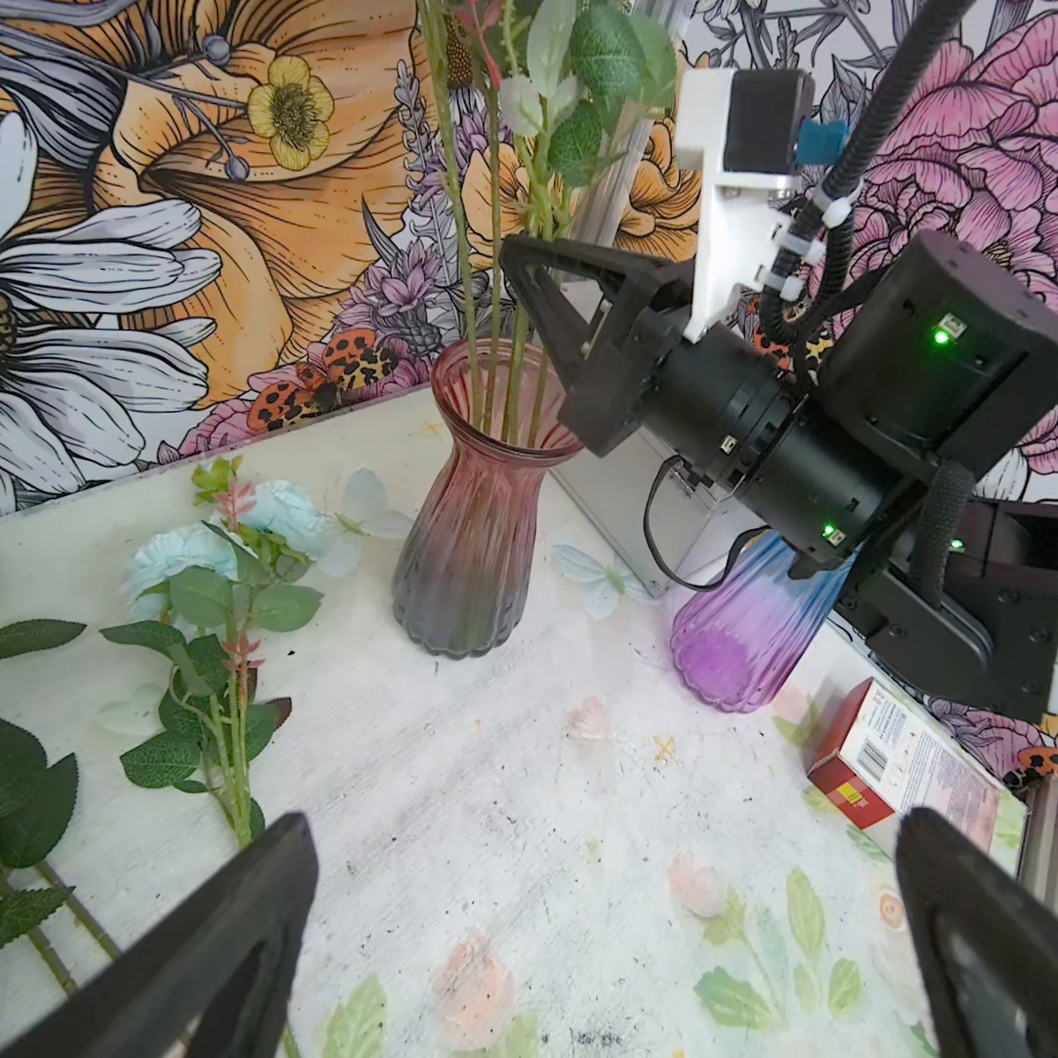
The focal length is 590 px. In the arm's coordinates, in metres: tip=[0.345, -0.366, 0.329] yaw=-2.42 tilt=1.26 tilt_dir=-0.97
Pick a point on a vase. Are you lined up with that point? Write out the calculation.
Vase: at (471, 514)
Spot straight below the gripper: (402, 1039)
Gap right in the picture ≈ -0.027 m, ignoring height (the point only appears right of the landing spot because of the viewpoint)
Gap up in the picture ≈ 0.230 m
Picture right, in the arm's axes = (cos(yaw), sin(yaw)) = (cos(-2.42), sin(-2.42)) = (-0.751, -0.661)
Picture up, in the arm's axes = (-sin(yaw), cos(yaw)) = (0.661, -0.751)
Move = gap right * picture right + gap up * picture up = -0.027 * (-0.751, -0.661) + 0.230 * (0.661, -0.751) = (0.172, -0.155) m
Goal = tip + move = (0.345, -0.366) + (0.172, -0.155) = (0.517, -0.521) m
Distance to move = sqrt(0.172^2 + (-0.155)^2) = 0.232 m
Lined up (within 0.02 m)? 0.232 >= 0.02, so no
